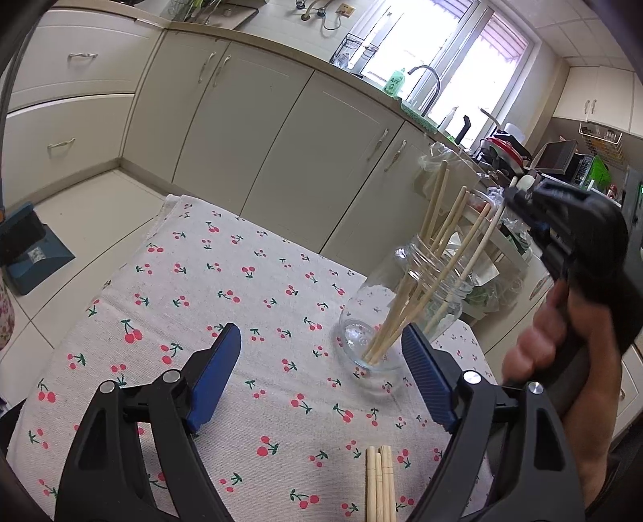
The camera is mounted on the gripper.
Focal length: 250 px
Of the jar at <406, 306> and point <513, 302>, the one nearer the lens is the jar at <406, 306>.
